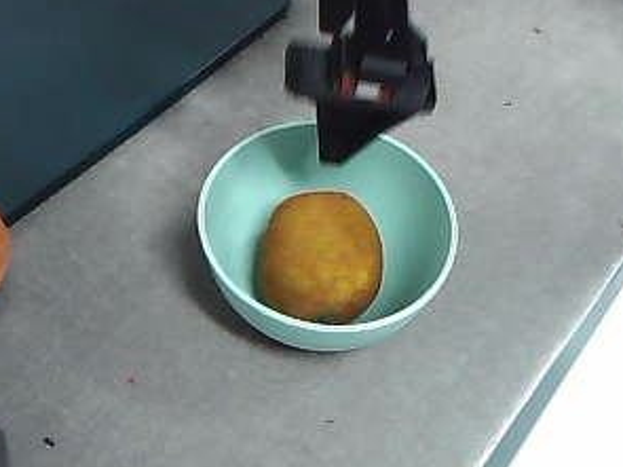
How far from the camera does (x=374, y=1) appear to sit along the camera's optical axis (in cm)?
39.4

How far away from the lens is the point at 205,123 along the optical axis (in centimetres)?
54.4

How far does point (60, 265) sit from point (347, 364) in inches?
5.85

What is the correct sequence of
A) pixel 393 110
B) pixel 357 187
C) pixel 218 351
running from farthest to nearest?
pixel 357 187, pixel 218 351, pixel 393 110

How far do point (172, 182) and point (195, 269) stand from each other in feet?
0.186

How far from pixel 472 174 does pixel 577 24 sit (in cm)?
16.1

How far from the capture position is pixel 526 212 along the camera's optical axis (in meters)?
0.526

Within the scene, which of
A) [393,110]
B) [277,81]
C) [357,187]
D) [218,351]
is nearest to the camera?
[393,110]

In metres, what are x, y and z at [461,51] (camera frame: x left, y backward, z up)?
(-0.095, -0.600, 0.115)

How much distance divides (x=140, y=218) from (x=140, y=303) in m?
0.052

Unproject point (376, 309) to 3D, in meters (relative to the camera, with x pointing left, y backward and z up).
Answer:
(-0.032, -0.463, -0.037)

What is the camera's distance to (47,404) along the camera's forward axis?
0.433 metres

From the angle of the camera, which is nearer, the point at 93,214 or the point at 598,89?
the point at 93,214

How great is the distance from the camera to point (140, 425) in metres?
0.432

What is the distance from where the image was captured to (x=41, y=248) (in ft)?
1.583

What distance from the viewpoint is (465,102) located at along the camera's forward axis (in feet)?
1.880

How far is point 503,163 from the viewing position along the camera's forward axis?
546 millimetres

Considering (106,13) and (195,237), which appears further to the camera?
(106,13)

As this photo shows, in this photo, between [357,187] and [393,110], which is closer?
[393,110]

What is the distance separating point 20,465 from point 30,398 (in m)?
0.031

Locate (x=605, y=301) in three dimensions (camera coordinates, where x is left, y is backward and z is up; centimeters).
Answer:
(-15.4, -49.7, -3.6)

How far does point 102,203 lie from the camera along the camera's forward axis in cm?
50.3

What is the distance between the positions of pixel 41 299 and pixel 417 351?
0.596 ft
